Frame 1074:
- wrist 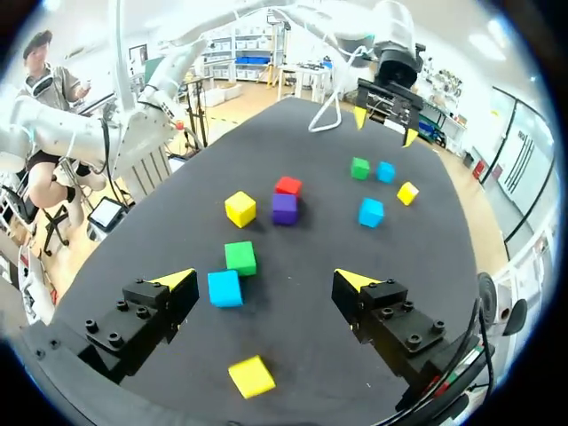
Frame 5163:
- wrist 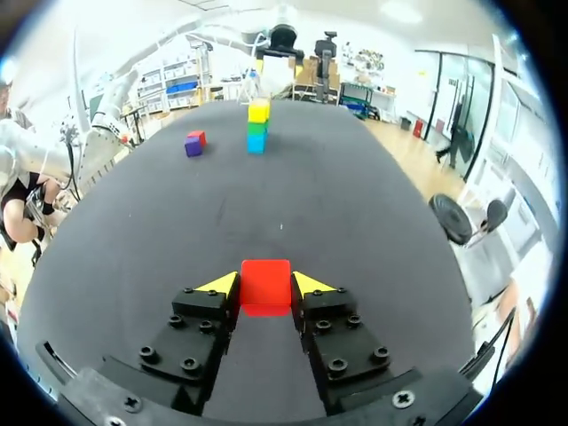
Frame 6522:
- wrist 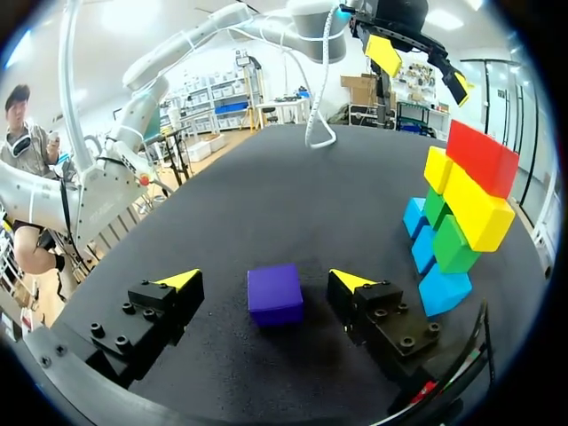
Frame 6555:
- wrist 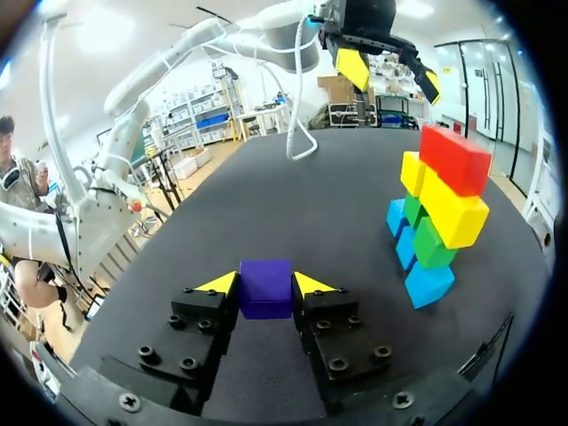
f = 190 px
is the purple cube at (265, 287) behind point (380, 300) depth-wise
No
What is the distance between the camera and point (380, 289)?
12.8 centimetres from the camera.
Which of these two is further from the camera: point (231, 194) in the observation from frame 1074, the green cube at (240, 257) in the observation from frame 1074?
point (231, 194) in the observation from frame 1074
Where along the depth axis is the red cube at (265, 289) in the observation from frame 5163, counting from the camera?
I'd estimate 9.6 centimetres.
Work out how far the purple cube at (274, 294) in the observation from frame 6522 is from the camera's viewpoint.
The camera is 9.6 centimetres from the purple cube at (274, 294) in the observation from frame 6522.
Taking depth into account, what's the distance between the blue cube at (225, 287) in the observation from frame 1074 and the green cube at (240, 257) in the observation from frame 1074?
roughly 3.7 centimetres
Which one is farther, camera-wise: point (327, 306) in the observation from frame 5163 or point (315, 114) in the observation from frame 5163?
point (315, 114) in the observation from frame 5163
